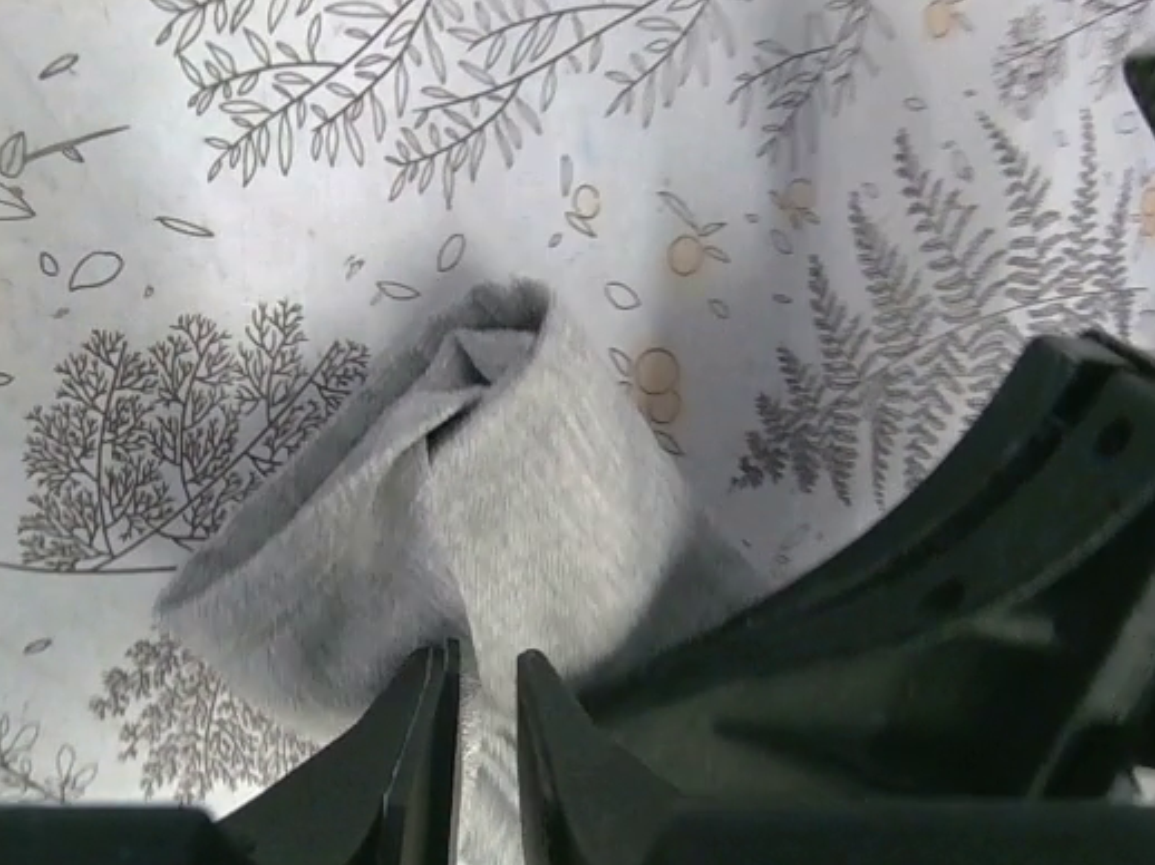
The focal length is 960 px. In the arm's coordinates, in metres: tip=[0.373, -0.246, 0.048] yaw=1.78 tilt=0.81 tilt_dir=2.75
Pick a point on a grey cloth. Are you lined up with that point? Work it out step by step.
Grey cloth: at (480, 516)
Spot straight below the gripper: (445, 637)
Error right in the image ≈ 0.010 m
Error up in the image ≈ 0.018 m
Image right, in the arm's axes = (cos(yaw), sin(yaw)) = (cos(1.78), sin(1.78)) = (-0.208, 0.978)
Image up, in the arm's axes = (-sin(yaw), cos(yaw)) = (-0.978, -0.208)
Move = error right · image right + error up · image up = 0.010 · (-0.208, 0.978) + 0.018 · (-0.978, -0.208) = (-0.020, 0.006) m
New position = tip + move = (0.373, -0.246) + (-0.020, 0.006) = (0.353, -0.240) m
Length of the move = √((-0.020)² + 0.006²) = 0.021 m
Lined up (within 0.02 m)? 0.021 ≥ 0.02, so no
